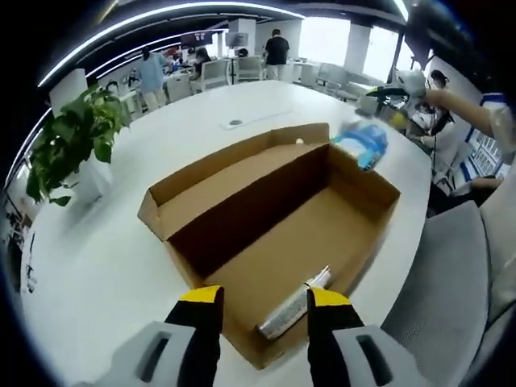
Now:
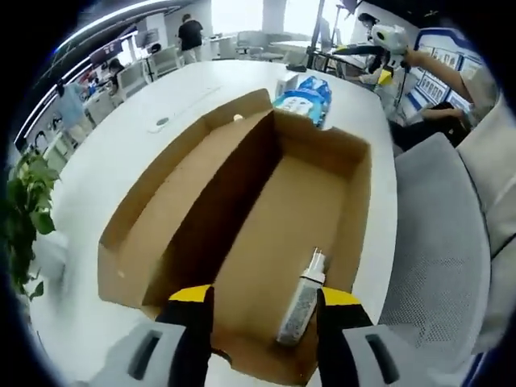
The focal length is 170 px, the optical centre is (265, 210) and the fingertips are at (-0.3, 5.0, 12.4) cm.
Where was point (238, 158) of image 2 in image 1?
[285, 174]
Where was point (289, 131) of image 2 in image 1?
[336, 166]
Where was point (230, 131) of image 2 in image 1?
[290, 150]
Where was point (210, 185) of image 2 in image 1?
[255, 185]
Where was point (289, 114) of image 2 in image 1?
[341, 151]
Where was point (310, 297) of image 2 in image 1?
[304, 302]
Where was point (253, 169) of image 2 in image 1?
[296, 187]
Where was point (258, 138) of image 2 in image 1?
[308, 163]
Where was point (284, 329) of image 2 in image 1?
[269, 321]
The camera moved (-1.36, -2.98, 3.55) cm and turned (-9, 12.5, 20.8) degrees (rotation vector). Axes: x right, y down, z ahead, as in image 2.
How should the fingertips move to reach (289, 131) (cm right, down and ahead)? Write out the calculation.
Match in image 1: (336, 166)
Lens distortion: too large to triangulate
Depth by eye ≈ 24.0 cm
Right of the camera ≈ 3.5 cm
Down from the camera ≈ -12.1 cm
Offset = (right, down, depth) − fingertips = (3.5, -12.1, 24.0) − (-0.3, 5.0, 12.4) = (3.8, -17.1, 11.6) cm
Would the fingertips close on that exact spot? no
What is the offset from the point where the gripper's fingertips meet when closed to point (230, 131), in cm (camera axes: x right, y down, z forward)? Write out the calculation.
Match in image 1: (290, 150)
Lens distortion: too large to triangulate
Depth by eye ≈ 23.4 cm
Right of the camera ≈ -5.3 cm
Down from the camera ≈ -12.0 cm
Offset = (right, down, depth) − fingertips = (-5.3, -12.0, 23.4) − (-0.3, 5.0, 12.4) = (-5.0, -17.0, 11.0) cm
Would the fingertips close on that exact spot? no
